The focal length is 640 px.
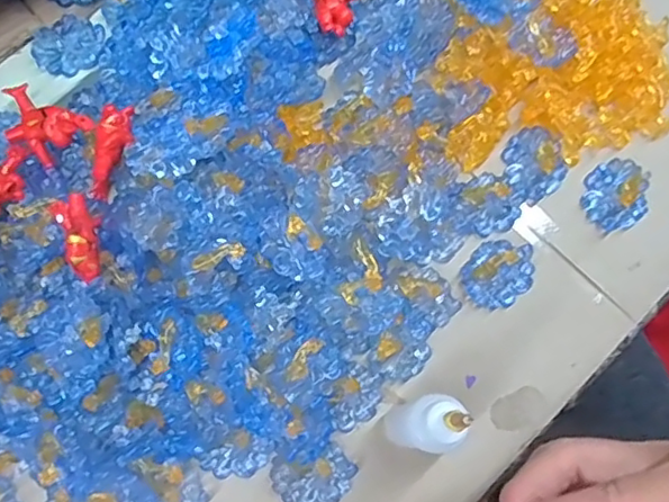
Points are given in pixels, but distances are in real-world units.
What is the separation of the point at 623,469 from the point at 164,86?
0.278m

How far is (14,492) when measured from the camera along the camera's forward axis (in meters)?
0.292

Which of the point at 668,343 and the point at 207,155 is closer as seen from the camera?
the point at 207,155

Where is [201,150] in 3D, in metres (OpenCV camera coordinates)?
(-0.065, -0.049, 0.312)

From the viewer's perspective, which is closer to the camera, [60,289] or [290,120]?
[60,289]

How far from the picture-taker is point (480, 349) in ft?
1.042

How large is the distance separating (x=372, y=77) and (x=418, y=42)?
1.61 inches

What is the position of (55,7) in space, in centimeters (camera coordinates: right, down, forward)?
(-15.2, -13.2, 34.5)

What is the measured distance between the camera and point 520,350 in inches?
12.52

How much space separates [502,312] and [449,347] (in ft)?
0.105

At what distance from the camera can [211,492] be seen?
0.296 meters

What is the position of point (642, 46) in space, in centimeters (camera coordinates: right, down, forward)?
(16.2, -10.8, 34.7)

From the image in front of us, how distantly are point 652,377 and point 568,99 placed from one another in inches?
8.44

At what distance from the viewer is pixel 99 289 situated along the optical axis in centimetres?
28.9

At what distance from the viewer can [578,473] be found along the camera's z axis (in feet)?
0.811

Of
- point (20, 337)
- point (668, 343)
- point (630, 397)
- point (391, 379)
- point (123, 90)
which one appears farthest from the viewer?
point (668, 343)

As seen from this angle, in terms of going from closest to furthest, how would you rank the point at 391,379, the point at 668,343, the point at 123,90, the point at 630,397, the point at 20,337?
1. the point at 20,337
2. the point at 391,379
3. the point at 123,90
4. the point at 630,397
5. the point at 668,343

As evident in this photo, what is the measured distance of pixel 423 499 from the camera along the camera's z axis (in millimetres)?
297

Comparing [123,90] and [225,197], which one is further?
[123,90]

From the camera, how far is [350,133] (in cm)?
32.4

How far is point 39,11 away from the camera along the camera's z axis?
0.345 metres

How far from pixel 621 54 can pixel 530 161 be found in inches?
2.92

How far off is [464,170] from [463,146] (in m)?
0.012
